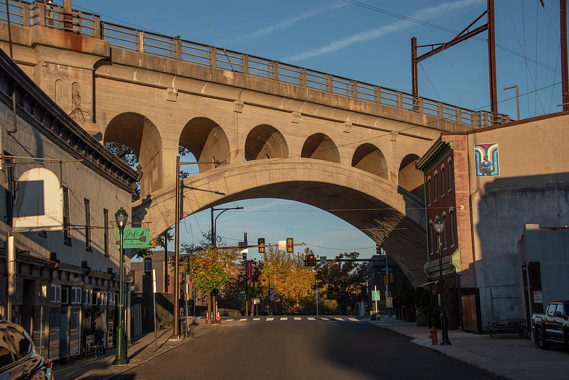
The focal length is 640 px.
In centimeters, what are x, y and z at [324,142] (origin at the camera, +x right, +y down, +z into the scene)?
(275, -330, 4450)

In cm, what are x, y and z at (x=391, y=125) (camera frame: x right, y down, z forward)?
(771, -464, 4600)

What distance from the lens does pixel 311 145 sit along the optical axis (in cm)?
4684

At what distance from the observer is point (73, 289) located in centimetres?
2288

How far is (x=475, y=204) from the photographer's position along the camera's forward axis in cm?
3562

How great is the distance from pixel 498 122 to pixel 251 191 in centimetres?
2175

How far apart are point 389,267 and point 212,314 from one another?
26003 mm

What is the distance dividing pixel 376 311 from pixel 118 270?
30664mm

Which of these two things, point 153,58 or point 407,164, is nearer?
point 153,58

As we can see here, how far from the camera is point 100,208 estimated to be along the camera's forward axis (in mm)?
27031

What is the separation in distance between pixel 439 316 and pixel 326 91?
53.7ft

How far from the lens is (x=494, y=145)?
36531 mm

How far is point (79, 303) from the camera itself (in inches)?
928

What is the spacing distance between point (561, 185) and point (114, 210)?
23845 mm

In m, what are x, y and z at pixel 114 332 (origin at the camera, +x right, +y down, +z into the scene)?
(-7.86, 6.59, 29.47)

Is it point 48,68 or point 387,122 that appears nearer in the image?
point 48,68

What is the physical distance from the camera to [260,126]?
40375 mm

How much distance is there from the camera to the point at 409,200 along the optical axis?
152 feet

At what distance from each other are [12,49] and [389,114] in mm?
25491

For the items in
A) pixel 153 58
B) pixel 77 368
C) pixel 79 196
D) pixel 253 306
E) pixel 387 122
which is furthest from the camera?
pixel 253 306

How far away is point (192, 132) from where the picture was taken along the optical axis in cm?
3991

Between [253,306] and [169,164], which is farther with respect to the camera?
[253,306]

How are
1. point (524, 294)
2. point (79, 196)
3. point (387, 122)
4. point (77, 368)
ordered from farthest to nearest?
point (387, 122) → point (524, 294) → point (79, 196) → point (77, 368)
